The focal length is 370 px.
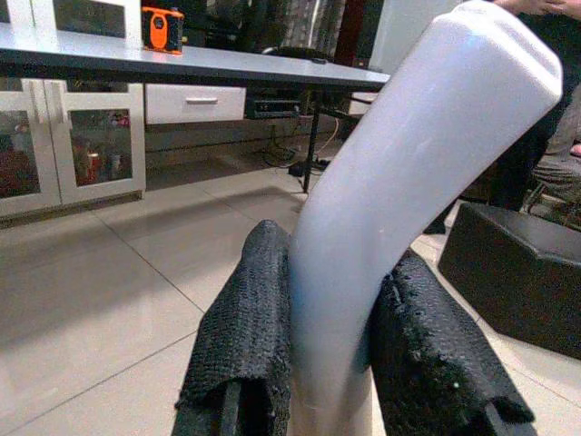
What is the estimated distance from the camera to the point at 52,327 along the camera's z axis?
34.52 inches

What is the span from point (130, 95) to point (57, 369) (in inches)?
36.96

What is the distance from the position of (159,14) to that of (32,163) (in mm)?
781

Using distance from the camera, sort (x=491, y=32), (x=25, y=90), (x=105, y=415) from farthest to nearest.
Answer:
1. (x=25, y=90)
2. (x=105, y=415)
3. (x=491, y=32)

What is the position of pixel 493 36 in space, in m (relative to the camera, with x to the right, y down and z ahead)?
(0.034, -0.030, 0.062)

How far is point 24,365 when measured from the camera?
0.786 metres

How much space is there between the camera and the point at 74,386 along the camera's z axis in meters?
0.760

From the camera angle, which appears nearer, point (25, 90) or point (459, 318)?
point (459, 318)

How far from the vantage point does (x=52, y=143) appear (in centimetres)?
122.0

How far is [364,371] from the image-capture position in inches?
3.18

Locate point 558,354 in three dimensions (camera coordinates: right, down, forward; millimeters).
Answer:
(736, 382, 1007)

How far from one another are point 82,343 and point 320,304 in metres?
0.957

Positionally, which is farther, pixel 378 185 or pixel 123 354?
pixel 123 354

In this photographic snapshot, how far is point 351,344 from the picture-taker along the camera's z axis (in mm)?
76

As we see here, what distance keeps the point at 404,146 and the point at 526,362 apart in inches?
44.98

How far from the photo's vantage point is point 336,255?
0.070 metres

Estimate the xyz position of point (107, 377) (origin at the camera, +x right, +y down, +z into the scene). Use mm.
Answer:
(-390, 346, 784)

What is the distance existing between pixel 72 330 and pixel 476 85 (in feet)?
3.370

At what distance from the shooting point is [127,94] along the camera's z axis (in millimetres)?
1325

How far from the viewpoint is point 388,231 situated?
68mm

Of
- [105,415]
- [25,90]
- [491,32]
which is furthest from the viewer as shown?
[25,90]

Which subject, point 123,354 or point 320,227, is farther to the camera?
point 123,354

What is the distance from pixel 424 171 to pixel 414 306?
0.079 feet
